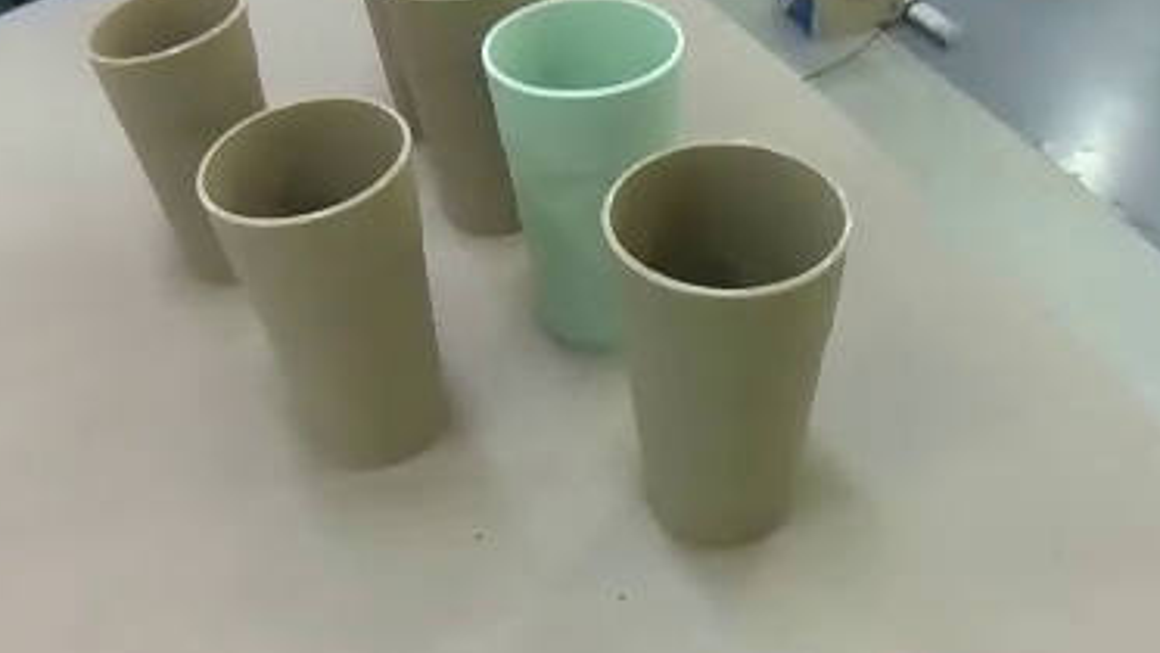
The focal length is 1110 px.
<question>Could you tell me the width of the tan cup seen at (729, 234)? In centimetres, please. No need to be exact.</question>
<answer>Around 7 cm across.</answer>
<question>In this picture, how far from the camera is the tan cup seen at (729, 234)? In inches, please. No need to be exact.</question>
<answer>Roughly 17 in from the viewpoint.</answer>
